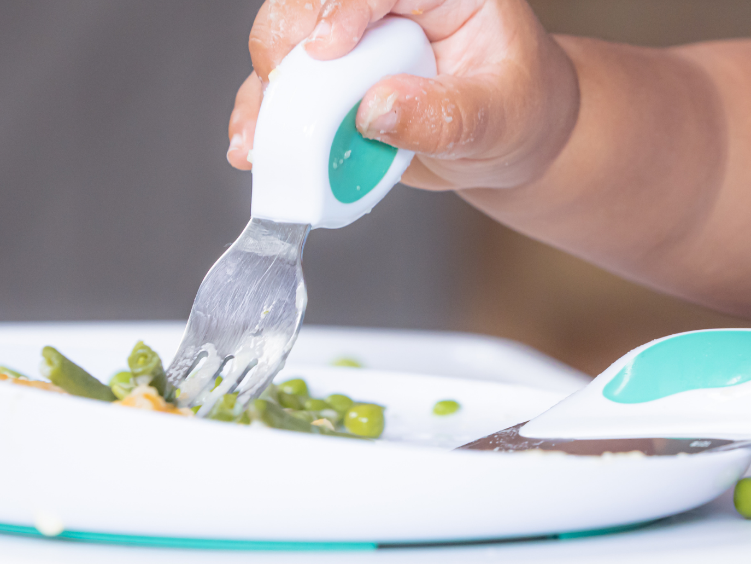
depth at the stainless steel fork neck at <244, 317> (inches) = 10
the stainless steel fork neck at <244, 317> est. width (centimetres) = 2
